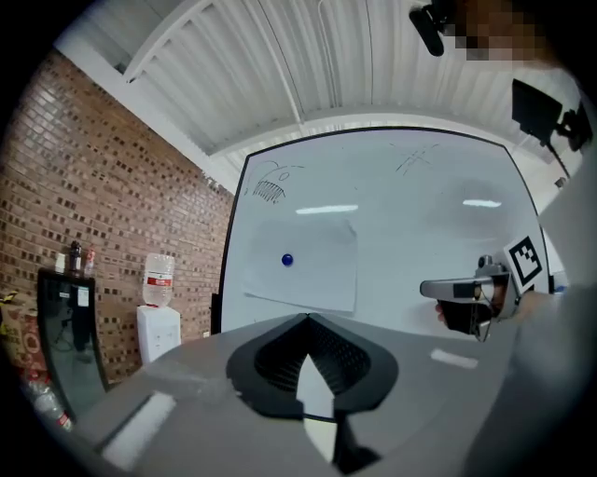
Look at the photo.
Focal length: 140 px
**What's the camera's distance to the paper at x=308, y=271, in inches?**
That's 13 in.

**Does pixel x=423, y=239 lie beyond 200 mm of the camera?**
yep

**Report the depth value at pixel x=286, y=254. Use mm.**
I'd say 348 mm.

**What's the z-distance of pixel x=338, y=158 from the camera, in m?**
Around 0.36 m.

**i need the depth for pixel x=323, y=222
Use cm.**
About 34 cm from the camera.

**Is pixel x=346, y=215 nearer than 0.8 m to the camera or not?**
yep

